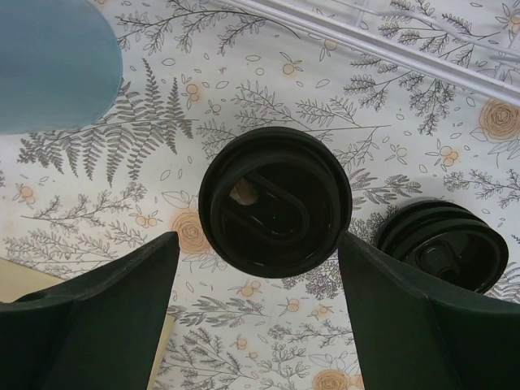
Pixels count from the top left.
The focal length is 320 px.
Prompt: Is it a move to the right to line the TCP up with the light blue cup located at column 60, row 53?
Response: No.

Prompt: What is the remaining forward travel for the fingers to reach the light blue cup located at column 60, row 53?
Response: 9.7cm.

